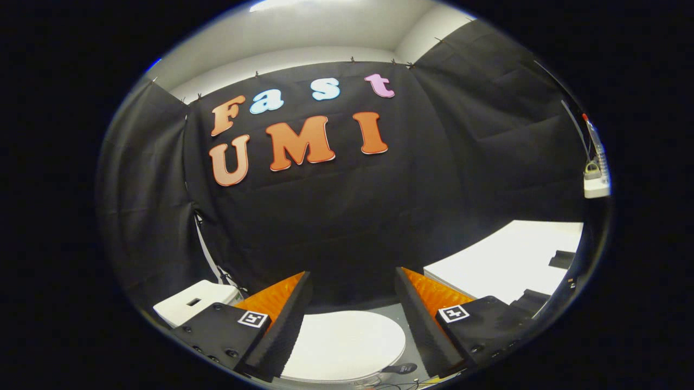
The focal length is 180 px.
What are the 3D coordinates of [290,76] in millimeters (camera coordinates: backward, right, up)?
(-950, -463, 1086)

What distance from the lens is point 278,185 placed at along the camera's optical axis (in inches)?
37.76

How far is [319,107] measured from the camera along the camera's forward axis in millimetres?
963

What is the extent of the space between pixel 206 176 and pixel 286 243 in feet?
2.660

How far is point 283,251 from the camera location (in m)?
1.018

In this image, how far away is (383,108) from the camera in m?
1.030

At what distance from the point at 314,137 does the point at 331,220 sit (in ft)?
1.861

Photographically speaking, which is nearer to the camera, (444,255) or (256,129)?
(256,129)

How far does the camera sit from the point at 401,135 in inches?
40.95

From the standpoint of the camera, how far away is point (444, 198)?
1080 millimetres

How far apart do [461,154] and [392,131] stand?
55.5cm

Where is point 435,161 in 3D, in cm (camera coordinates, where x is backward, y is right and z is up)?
(-107.9, 56.6, 31.8)

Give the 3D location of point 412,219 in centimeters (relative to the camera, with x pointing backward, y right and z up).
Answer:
(-106.0, 37.8, -12.5)

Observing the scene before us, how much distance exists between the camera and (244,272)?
108.2cm

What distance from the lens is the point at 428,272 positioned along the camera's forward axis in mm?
465

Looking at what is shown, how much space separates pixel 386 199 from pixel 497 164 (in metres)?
0.889

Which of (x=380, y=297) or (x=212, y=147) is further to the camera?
(x=380, y=297)

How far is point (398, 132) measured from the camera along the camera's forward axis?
103.6 cm

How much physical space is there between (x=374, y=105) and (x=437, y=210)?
91.3 centimetres

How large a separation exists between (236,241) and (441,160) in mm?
1562
